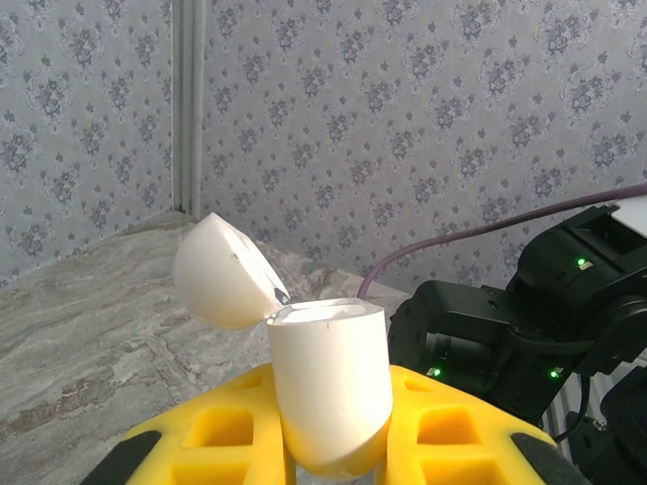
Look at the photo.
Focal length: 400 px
1. Work out how far the surface at (357, 359) is from the camera's viewpoint. Answer in mm. Leave out the unit.
63
2. How much distance separates the camera from the open charging case at (331, 375)? Answer in mm. Leave out the unit.
62
3. I need to know if the surface at (577, 172) is closer than 1000 mm to the camera. Return a boolean.
true
4. I need to know which of the surface at (350, 363) and the surface at (15, 284) is farther from the camera.
surface at (15, 284)
